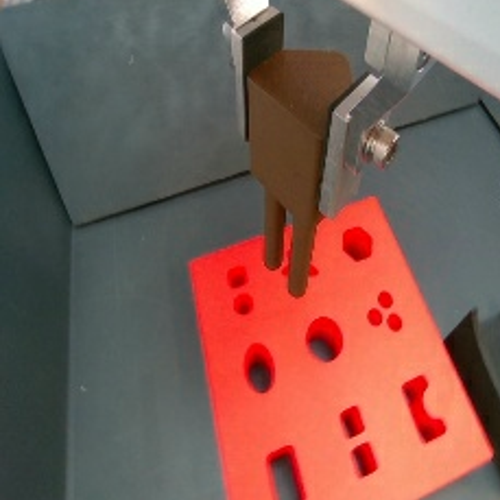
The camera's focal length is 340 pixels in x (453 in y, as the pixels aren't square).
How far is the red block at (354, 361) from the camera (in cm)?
32.6
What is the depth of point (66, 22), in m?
0.41
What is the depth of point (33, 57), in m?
0.40
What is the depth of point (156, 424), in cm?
35.2
